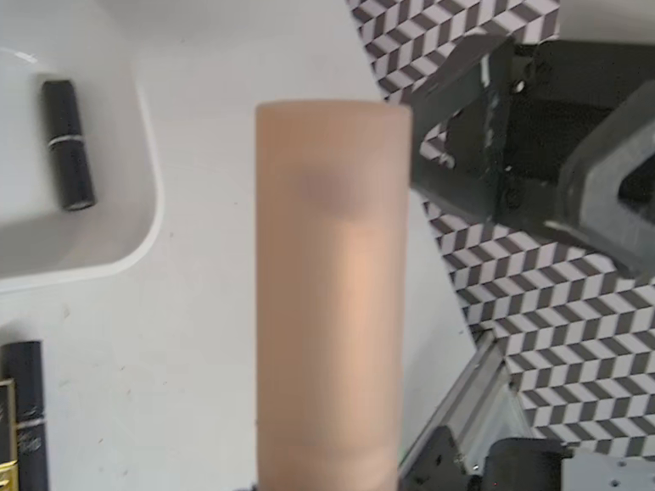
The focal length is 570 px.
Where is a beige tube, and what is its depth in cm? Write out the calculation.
Position in the image: (329, 428)
Edges: (258, 375), (401, 375)
Size in the image = 401 - 258 = 143 px
True size ≈ 1.9 cm
Distance from the camera = focal length * true size / size in the image = 570 * 1.9 / 143 = 7.6 cm
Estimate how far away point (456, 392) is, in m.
0.661
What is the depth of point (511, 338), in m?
0.778
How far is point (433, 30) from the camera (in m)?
0.741
